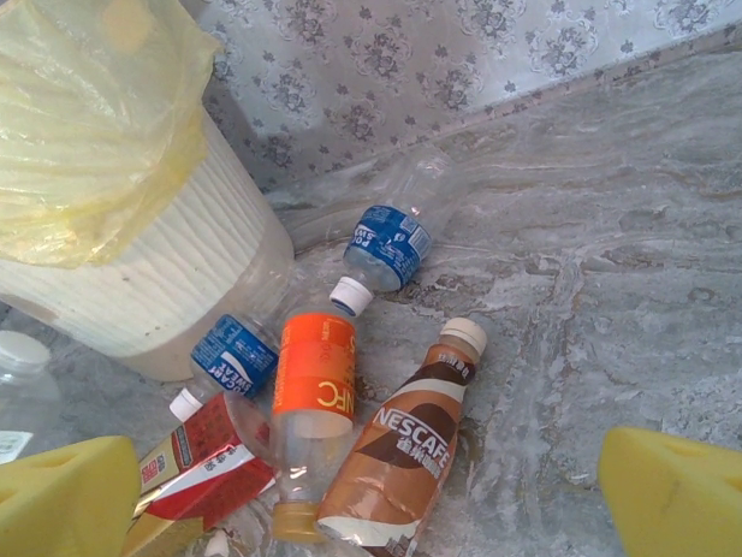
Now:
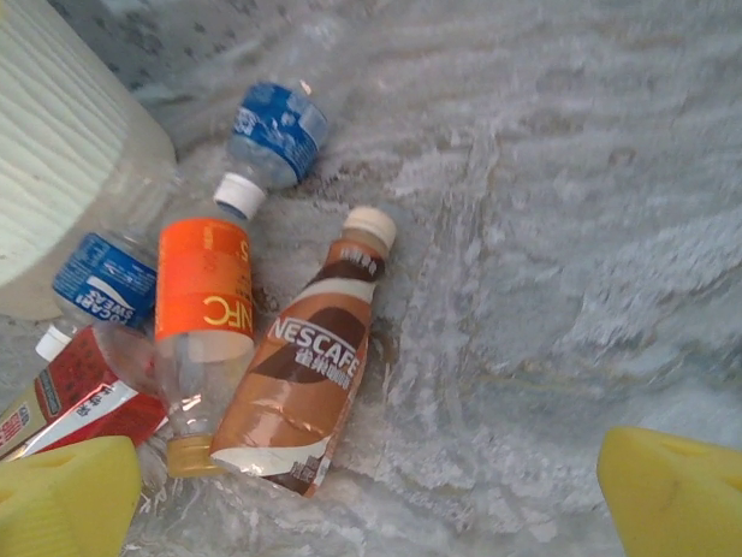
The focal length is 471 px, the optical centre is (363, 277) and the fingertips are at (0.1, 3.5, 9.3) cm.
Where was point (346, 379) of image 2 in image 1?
[438, 469]
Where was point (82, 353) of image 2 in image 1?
[213, 416]
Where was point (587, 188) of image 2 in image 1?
[667, 320]
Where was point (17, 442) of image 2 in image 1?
[153, 485]
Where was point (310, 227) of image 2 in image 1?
[408, 329]
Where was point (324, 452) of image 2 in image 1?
[413, 534]
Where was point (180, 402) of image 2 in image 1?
[288, 470]
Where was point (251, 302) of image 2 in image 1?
[354, 390]
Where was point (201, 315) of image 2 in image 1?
[315, 397]
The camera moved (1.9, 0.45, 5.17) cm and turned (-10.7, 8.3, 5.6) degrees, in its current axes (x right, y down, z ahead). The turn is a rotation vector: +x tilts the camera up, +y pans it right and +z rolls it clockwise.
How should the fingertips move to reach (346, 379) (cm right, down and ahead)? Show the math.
Match in image 1: (438, 469)
Lens distortion: small
Corrected for the turn = (438, 469) rotated by (10.7, -8.3, -5.6) degrees = (380, 366)
Shift in x = 380 - 346 = 34 px
Pixels from centre = 380 - 363 = 17 px
Depth = (focal length · move right - pixels from centre · move ahead) / shift = (471 · 1.9 - 17 · 5.17) / 34 = (894.9 - 87.89) / 34 = 807.01 / 34 = 23.7 cm
Right of the camera = (x - centre x) · depth / focal length = (346 - 363) · 23.7 / 471 = -0.9 cm
Down from the camera = (y - centre y) · depth / focal length = (379 - 277) · 23.7 / 471 = 5.1 cm
Offset = (right, down, depth) - fingertips = (-0.9, 5.1, 23.7) - (0.1, 3.5, 9.3) = (-1.0, 1.6, 14.4) cm
Between the fingers? no
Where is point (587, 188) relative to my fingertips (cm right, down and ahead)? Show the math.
Match in image 1: (667, 320)
Lens distortion: small, but the parallax is too slight for a reliable depth
Depth by eye ≈ 27.4 cm
Right of the camera = (x - centre x) · depth / focal length = (587 - 363) · 27.4 / 471 = 13.0 cm
Down from the camera = (y - centre y) · depth / focal length = (188 - 277) · 27.4 / 471 = -5.2 cm
Offset = (right, down, depth) - fingertips = (13.0, -5.2, 27.4) - (0.1, 3.5, 9.3) = (12.9, -8.7, 18.1) cm
Between the fingers? no
